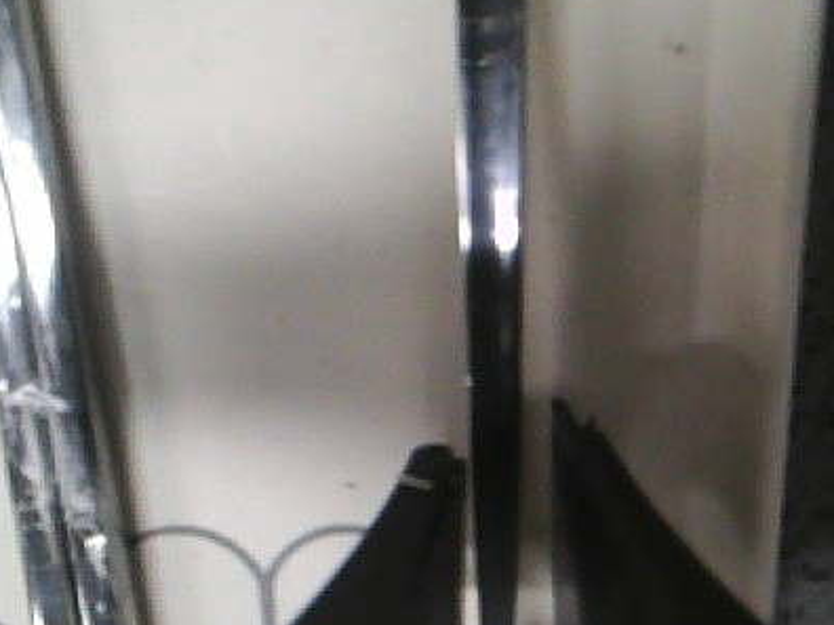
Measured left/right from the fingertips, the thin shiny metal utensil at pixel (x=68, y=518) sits 58 millimetres left.
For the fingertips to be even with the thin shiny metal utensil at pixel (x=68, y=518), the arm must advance 14 millimetres.
